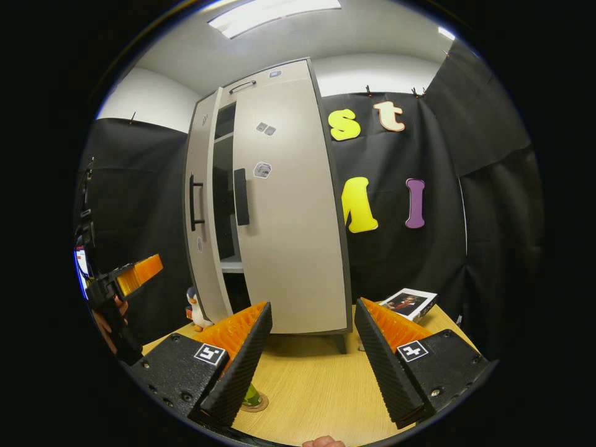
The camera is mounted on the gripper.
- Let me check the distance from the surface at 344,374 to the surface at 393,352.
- 0.432 metres
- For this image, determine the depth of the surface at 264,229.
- 0.385 metres
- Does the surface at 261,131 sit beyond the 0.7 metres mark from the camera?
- Nope
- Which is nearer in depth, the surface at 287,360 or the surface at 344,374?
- The surface at 344,374
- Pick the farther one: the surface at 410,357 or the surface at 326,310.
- The surface at 326,310
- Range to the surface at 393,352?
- 0.062 metres
